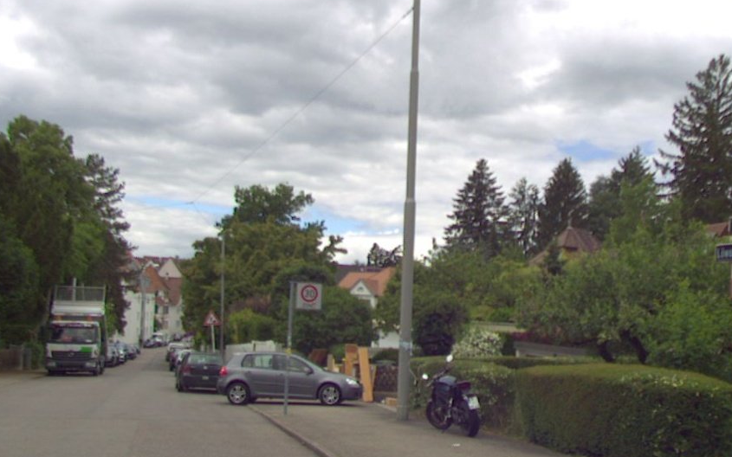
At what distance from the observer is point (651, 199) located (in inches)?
2905

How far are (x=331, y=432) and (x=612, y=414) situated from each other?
18.5ft

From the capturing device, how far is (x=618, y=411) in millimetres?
10893

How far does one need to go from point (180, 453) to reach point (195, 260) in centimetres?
5639

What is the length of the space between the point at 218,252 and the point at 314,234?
26.2 feet

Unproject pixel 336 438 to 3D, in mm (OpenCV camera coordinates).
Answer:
(-471, 3330, 13895)

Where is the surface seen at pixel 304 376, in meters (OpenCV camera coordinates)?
(-1.69, 4.03, 23.87)

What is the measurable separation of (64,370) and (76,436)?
28.8 meters

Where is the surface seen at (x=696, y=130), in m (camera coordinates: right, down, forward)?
(30.49, -8.76, 79.15)

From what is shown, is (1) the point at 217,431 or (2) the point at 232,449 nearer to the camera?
(2) the point at 232,449

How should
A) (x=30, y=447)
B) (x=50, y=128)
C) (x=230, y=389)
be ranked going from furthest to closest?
(x=50, y=128), (x=230, y=389), (x=30, y=447)

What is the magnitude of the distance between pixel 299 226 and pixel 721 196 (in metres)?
38.0

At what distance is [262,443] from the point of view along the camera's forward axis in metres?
13.5

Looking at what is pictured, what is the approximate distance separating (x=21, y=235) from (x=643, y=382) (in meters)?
36.1

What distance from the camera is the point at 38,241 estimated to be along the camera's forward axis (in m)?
41.5

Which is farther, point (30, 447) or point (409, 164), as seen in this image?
point (409, 164)

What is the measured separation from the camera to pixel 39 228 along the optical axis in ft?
135

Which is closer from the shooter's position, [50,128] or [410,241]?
[410,241]

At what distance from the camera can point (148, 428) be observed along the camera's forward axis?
50.2ft

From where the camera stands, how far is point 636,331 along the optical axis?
50.2ft

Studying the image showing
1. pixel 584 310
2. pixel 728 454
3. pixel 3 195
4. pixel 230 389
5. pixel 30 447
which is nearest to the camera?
pixel 728 454

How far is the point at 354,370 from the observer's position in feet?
90.7

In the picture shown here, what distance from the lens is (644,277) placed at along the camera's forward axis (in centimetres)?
1624
